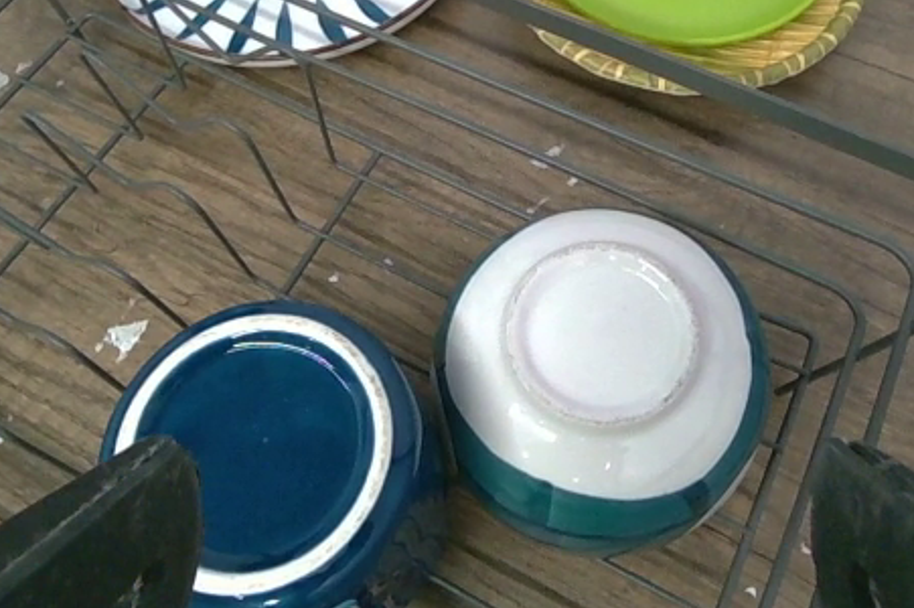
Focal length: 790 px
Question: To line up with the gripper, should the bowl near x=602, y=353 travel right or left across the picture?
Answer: Left.

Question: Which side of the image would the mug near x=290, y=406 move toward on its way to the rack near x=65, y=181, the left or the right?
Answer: Left.

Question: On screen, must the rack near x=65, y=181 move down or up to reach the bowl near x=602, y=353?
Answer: Down.

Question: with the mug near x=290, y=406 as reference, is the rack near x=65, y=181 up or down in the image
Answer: Up.

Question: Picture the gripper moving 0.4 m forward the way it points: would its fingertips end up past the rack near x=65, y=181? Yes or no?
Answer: Yes.

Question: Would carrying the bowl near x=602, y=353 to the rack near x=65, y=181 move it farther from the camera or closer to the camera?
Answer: Farther.

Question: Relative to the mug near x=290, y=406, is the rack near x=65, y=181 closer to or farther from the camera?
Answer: Farther.

